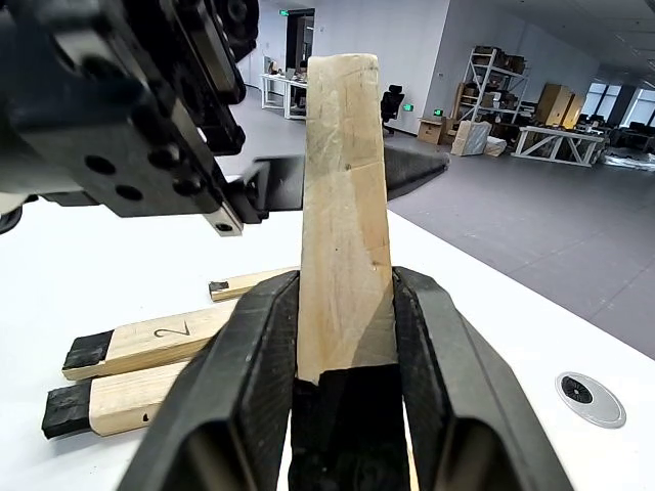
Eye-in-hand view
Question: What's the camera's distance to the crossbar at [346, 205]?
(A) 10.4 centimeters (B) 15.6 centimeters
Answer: A

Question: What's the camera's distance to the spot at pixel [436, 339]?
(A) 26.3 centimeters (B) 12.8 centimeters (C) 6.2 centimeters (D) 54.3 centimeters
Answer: C

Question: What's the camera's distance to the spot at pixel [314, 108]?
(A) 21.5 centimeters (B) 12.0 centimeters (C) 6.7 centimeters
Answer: B

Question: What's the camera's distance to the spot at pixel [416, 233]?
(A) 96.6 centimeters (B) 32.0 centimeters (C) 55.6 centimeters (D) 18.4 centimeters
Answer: C

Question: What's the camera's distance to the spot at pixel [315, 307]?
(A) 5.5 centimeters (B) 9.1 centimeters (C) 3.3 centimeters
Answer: B

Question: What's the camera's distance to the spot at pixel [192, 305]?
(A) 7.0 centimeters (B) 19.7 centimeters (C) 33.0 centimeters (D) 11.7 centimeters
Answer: C

